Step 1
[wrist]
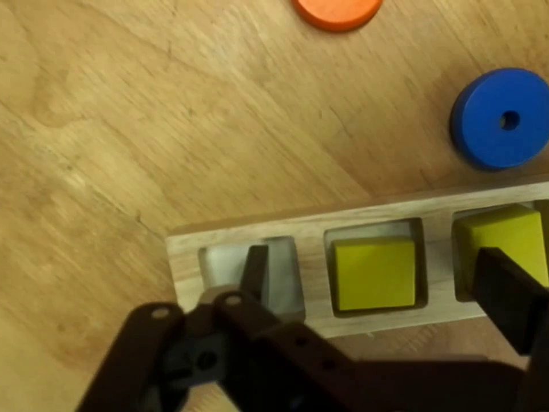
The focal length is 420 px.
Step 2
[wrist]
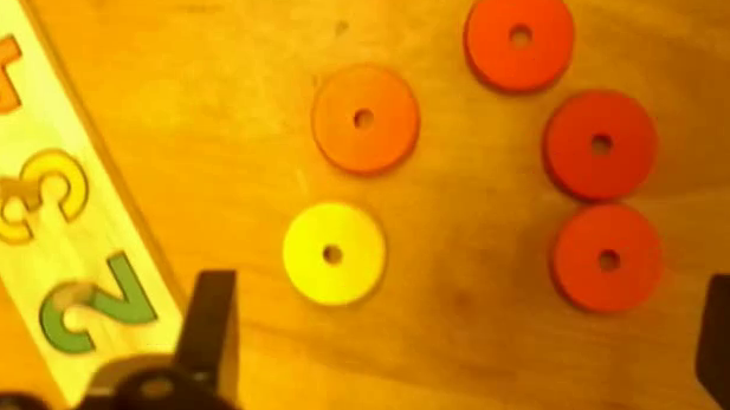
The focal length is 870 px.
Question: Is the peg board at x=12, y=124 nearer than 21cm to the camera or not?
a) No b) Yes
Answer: a)

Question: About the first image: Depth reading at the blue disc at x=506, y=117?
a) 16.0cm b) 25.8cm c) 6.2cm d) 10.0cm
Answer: a)

